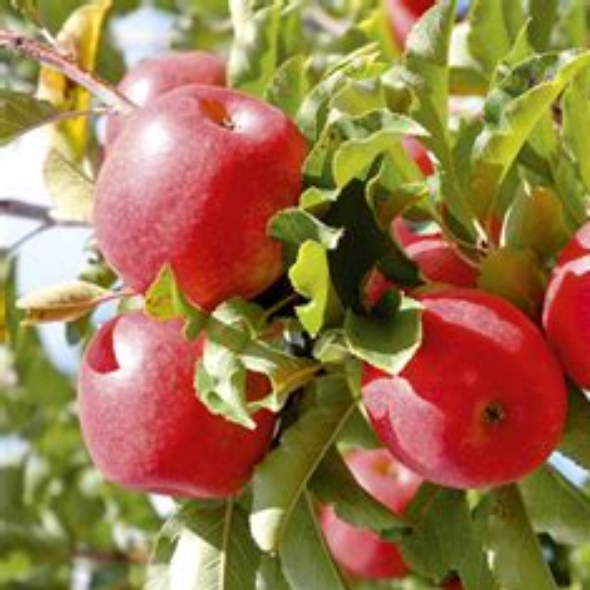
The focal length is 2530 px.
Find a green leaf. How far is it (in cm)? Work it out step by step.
Position in the image: (297, 463)
Edge pixels: (257, 543), (340, 380)
Span in pixels = √((340 − 257)² + (543 − 380)²) = 183 px
Physical span ≈ 6.9 cm
Depth = focal length × physical span ÷ span in pixels = 2530 × 6.9 ÷ 183 = 95.4 cm
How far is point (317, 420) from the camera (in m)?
0.965
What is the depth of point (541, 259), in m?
0.992
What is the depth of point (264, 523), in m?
0.952
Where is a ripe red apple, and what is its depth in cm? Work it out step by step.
Position in the image: (199, 192)
Edge pixels: (141, 289), (254, 99)
Span in pixels = √((254 − 141)² + (289 − 99)²) = 221 px
Physical span ≈ 8.1 cm
Depth = focal length × physical span ÷ span in pixels = 2530 × 8.1 ÷ 221 = 92.7 cm
